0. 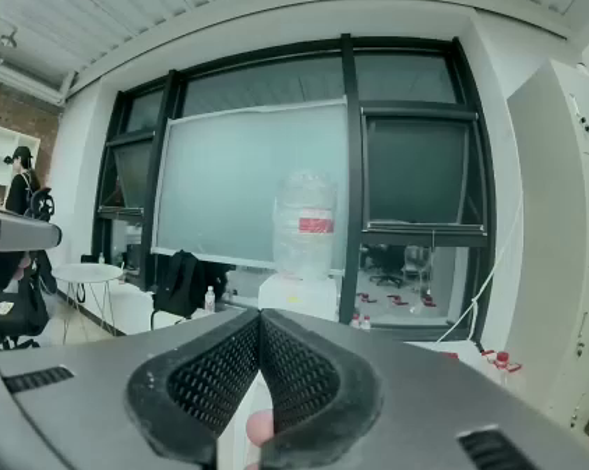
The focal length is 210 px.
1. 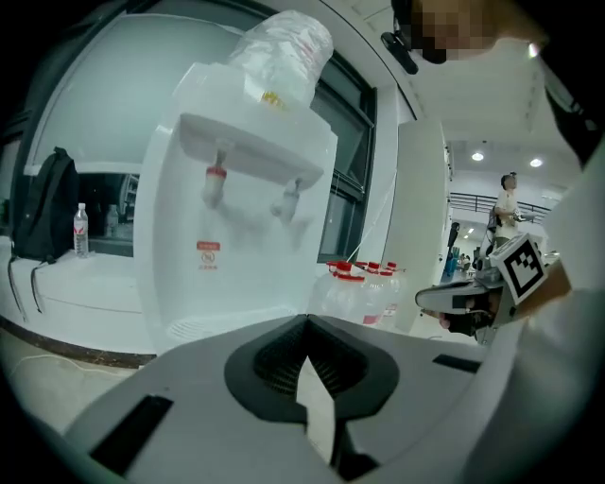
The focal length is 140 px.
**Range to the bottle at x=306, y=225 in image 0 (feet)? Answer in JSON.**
{"value_ft": 2.7}

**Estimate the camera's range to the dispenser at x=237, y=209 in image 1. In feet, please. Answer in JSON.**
{"value_ft": 0.7}

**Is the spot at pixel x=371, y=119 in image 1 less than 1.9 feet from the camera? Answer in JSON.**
{"value": false}

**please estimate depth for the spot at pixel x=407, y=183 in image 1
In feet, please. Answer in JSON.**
{"value_ft": 3.2}

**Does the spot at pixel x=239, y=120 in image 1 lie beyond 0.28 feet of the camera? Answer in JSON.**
{"value": true}

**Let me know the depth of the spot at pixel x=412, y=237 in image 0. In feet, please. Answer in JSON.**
{"value_ft": 4.1}

